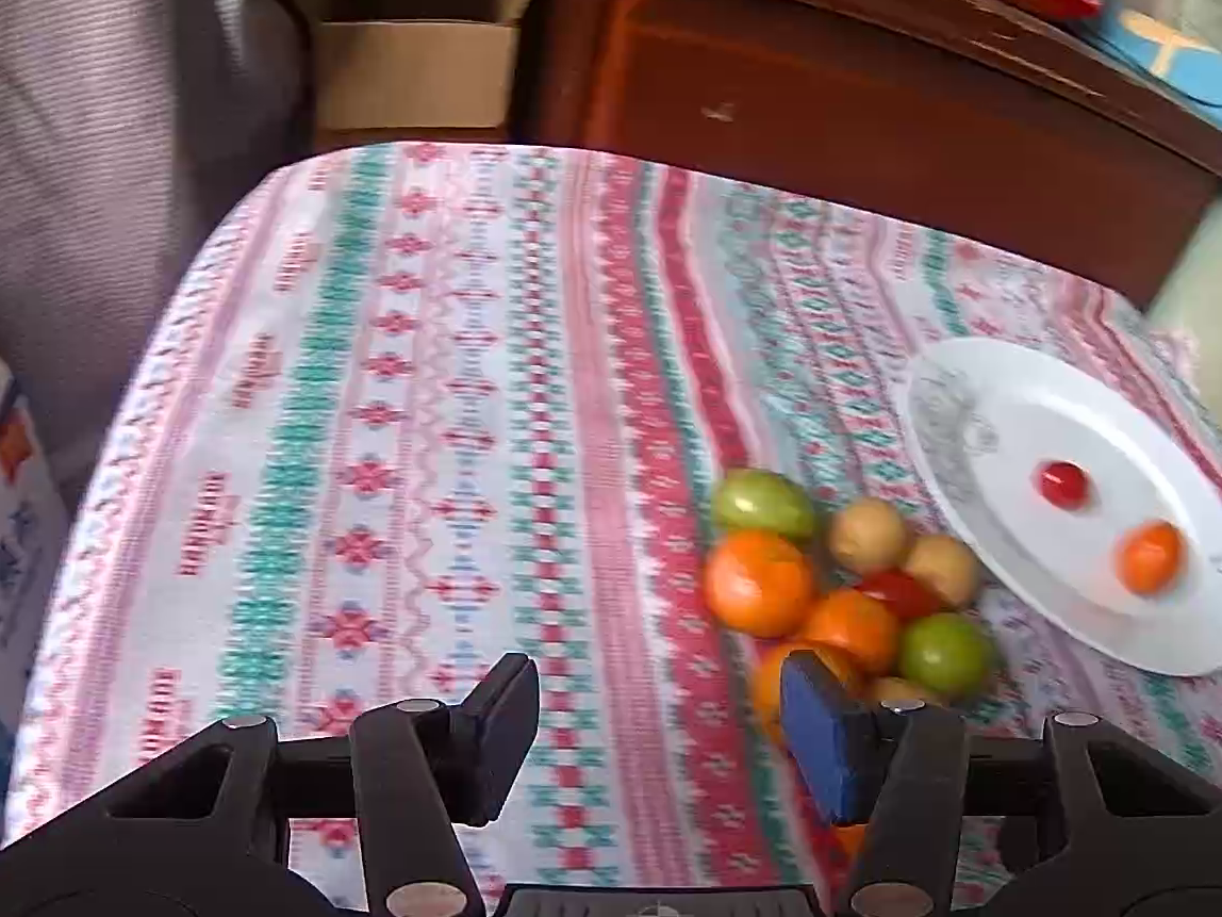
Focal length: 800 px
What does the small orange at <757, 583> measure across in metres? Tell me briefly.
0.034 metres, roughly.
